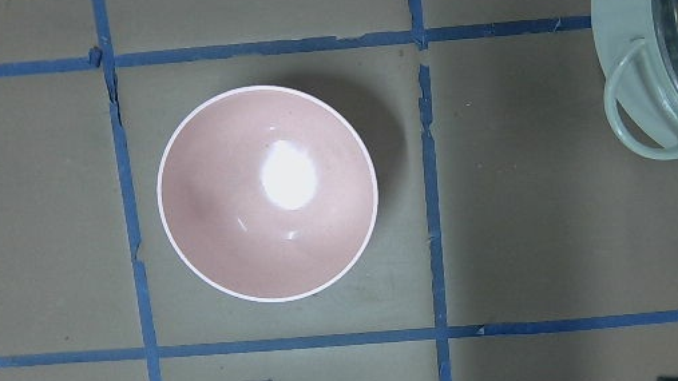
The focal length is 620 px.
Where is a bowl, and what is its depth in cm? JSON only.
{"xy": [268, 198], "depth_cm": 48.2}
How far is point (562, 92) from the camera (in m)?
0.472
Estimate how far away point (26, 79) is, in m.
0.477
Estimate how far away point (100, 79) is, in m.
0.476
